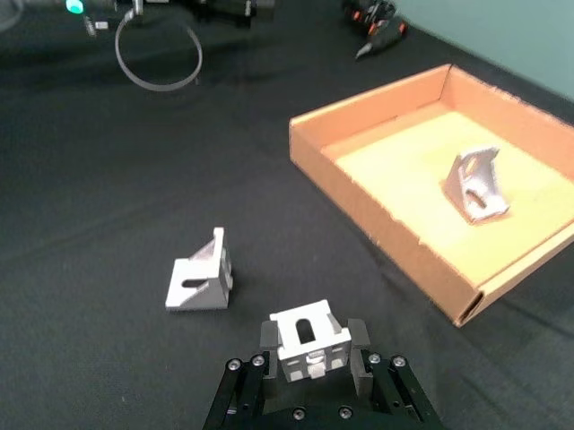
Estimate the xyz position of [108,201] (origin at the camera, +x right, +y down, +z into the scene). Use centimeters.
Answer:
(-15.0, -1.2, 29.6)

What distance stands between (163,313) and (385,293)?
0.147 m

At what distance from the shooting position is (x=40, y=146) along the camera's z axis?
0.345 m

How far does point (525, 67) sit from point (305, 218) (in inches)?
26.59

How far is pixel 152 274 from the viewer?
24.8 cm

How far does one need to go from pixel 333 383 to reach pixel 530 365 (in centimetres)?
11.8

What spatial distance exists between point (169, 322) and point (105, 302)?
0.049 m

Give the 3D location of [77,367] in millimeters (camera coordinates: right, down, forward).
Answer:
(-123, 90, 206)

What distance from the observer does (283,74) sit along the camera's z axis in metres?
0.441

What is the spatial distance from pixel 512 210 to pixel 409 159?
0.312ft

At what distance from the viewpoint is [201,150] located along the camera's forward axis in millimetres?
341

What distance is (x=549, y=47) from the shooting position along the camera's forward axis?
63.9 centimetres

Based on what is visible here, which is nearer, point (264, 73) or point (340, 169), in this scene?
point (340, 169)

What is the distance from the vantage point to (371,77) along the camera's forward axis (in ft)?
1.433

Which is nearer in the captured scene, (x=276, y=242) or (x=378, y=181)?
(x=276, y=242)

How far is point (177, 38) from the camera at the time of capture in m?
0.510

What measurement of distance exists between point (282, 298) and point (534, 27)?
738 millimetres

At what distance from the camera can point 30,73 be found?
44.1 centimetres

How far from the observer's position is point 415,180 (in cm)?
31.0

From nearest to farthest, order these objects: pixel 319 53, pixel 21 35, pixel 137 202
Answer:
pixel 137 202
pixel 319 53
pixel 21 35

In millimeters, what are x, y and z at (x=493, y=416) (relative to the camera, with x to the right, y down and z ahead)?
(112, 109, 189)

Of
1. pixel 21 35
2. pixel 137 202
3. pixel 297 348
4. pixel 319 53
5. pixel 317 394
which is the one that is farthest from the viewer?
pixel 21 35

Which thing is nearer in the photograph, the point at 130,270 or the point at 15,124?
the point at 130,270
